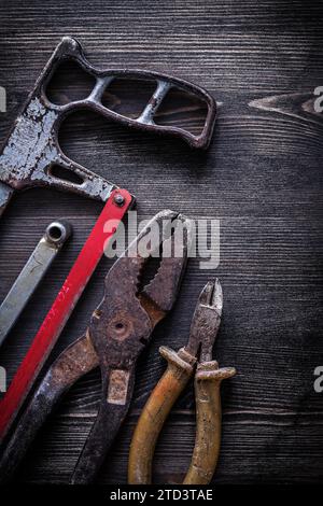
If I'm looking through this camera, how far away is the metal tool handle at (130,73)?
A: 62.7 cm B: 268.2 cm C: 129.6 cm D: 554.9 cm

A

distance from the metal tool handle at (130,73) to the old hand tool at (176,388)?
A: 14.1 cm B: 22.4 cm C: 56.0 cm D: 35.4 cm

B

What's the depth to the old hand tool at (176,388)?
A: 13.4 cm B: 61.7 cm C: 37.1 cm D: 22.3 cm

B

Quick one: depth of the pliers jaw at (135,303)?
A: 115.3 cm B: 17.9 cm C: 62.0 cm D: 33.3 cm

C

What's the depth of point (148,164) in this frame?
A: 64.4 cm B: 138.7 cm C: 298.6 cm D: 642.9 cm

A

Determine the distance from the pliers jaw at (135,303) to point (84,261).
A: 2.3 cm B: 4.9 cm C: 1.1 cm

B

